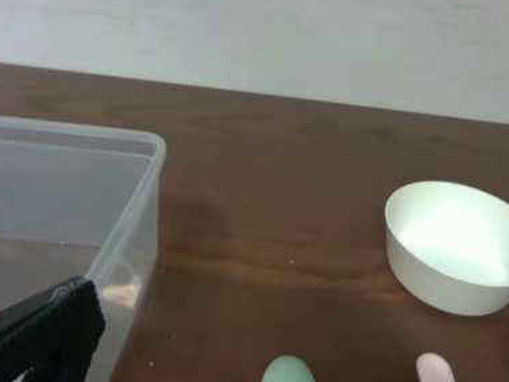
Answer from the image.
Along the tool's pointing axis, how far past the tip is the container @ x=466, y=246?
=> Close to 236 mm.
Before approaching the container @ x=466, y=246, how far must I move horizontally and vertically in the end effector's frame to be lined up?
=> Shift 138 mm right and 150 mm down.
